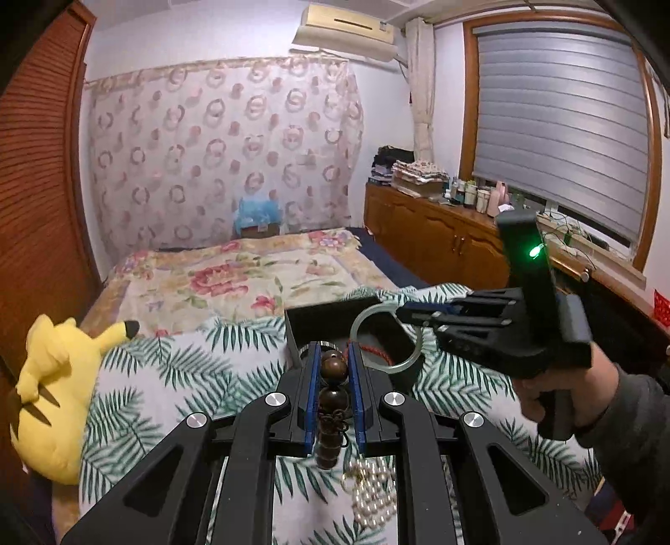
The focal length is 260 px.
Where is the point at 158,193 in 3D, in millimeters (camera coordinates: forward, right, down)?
(1550, -1347, -701)

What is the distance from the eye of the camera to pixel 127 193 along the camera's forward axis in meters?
1.418

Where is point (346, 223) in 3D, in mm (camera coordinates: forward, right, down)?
(2278, 108, -559)

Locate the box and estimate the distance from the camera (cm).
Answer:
(323, 321), 33.8 cm

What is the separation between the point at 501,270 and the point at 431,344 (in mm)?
1106

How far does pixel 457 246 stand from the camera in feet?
4.698

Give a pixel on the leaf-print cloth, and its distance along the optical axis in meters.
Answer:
(189, 377), 0.272 meters

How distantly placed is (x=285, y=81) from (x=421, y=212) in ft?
4.842

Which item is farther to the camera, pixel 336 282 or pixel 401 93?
pixel 401 93

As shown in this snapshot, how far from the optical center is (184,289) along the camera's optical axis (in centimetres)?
96.0

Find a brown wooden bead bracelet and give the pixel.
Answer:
[333,392]

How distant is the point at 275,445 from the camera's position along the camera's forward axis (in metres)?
0.067

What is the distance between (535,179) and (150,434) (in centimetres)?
201.7

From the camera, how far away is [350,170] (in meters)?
2.082

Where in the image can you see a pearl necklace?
(371, 495)

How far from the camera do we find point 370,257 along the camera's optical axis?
4.330ft

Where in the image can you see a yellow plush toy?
(55, 390)

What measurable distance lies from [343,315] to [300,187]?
1.897 m

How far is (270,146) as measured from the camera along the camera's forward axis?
1776 millimetres

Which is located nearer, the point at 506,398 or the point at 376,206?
the point at 506,398

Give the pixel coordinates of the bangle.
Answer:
(373, 323)

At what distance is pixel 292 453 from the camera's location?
6.7cm

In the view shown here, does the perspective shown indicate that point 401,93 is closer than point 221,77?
No
